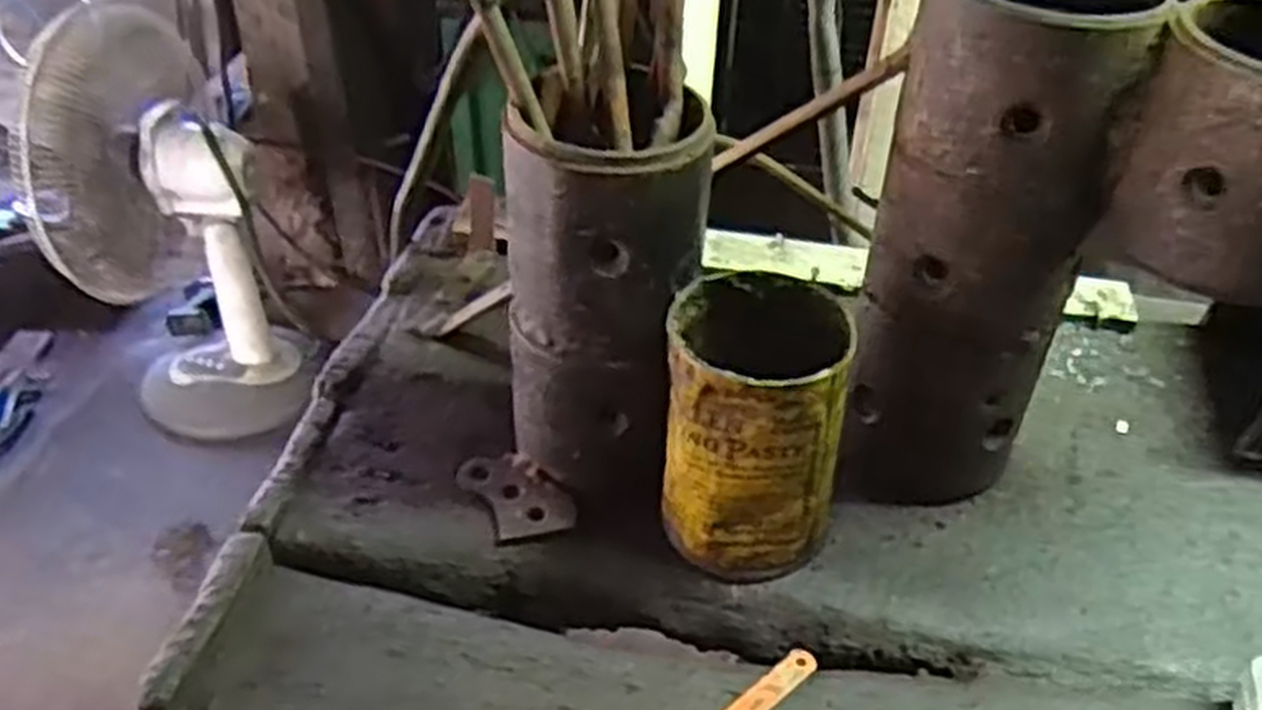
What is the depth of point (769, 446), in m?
0.43
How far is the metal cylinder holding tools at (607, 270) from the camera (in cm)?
46.2
